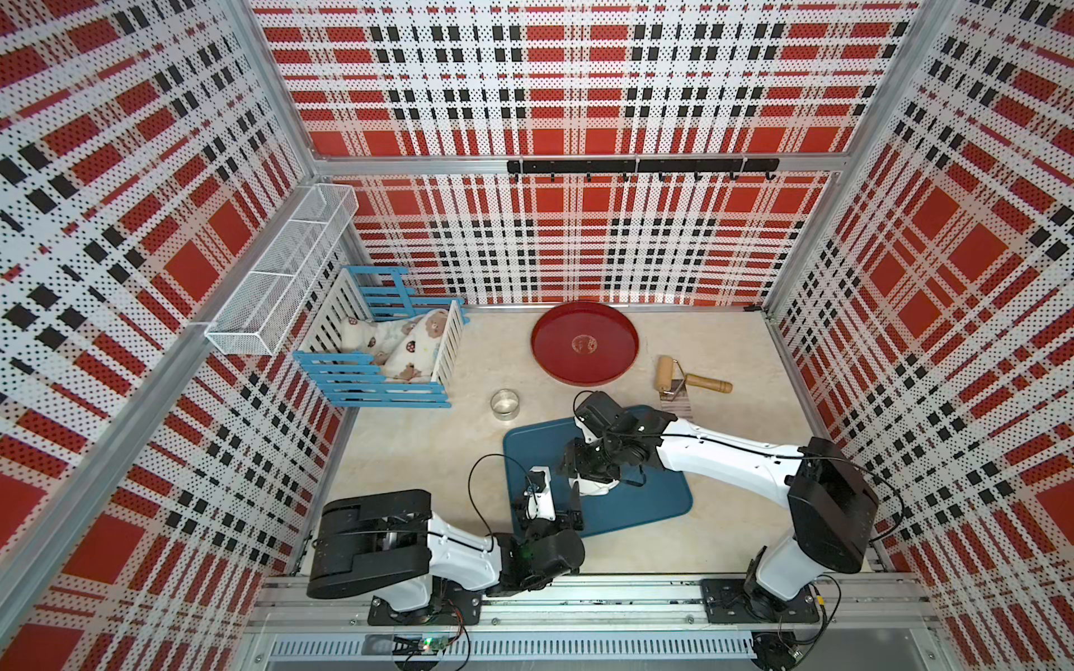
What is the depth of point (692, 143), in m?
0.902
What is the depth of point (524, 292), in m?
1.270
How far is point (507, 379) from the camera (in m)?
1.079
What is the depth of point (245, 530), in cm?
73.4
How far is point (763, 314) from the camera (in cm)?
124.3
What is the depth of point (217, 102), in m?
0.679
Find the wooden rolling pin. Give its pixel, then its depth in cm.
(670, 377), 105.1 cm
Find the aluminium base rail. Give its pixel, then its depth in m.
(587, 619), 0.743 m
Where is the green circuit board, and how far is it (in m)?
(430, 644), 0.702 m
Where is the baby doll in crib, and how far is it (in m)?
(405, 349), 1.057 m
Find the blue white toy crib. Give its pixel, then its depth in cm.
(372, 341), 108.3 cm
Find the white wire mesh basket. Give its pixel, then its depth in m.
(260, 312), 0.704 m
